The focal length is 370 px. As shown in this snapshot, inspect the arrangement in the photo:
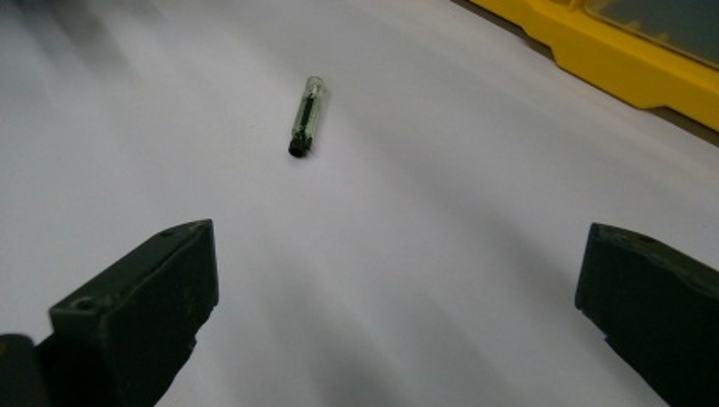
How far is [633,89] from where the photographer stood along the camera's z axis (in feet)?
0.606

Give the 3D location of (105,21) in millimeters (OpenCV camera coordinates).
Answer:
(-179, -131, 260)

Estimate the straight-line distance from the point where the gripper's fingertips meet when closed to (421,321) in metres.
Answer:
0.043

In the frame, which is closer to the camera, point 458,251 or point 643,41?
point 458,251

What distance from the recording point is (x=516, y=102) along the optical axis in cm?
19.5

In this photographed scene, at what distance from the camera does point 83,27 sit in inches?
10.06

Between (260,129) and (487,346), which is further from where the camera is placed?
(260,129)

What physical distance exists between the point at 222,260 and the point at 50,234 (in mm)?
83

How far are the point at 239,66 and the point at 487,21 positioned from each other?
0.527ft

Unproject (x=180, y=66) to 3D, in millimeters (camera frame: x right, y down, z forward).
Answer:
(-109, -85, 226)

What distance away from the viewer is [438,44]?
225mm

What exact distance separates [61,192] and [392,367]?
0.570 ft

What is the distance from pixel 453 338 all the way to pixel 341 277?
47 mm

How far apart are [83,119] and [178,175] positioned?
79 millimetres

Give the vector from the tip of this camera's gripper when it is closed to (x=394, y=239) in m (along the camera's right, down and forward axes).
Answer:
(0.006, 0.006, 0.040)

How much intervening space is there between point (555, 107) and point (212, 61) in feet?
0.656

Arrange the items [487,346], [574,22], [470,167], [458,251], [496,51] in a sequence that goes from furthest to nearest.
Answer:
[496,51], [574,22], [470,167], [458,251], [487,346]

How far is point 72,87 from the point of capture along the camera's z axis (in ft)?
0.722

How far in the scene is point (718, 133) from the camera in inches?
6.98

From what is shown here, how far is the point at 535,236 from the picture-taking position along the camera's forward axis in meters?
0.151

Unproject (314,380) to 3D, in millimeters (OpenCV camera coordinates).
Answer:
(-15, 60, 125)

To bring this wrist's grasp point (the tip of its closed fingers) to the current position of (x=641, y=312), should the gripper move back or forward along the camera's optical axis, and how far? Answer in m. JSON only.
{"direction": "back", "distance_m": 0.038}

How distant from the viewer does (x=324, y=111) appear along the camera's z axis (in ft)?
0.646

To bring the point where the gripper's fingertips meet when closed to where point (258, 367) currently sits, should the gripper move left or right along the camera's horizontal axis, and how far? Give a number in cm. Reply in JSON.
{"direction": "left", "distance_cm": 4.4}

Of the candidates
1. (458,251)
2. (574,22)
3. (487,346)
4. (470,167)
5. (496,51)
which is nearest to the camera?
(487,346)

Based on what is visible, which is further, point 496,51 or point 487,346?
point 496,51

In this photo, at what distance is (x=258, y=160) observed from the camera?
7.10 inches
